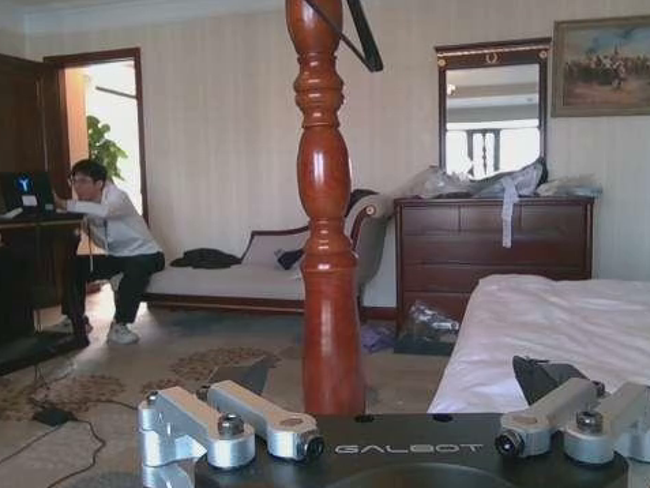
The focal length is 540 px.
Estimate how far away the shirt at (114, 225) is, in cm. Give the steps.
Actual size ≈ 32.6 cm
Opposite edges: (93, 240), (136, 211)
Apparent size = √((136 − 93)² + (240 − 211)²) = 52 px
Distance from the camera = focal length × actual size ÷ apparent size = 540 × 32.6 ÷ 52 = 338.5 cm
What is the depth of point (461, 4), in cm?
362.2
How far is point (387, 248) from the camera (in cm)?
383.4
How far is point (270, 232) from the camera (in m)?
4.07
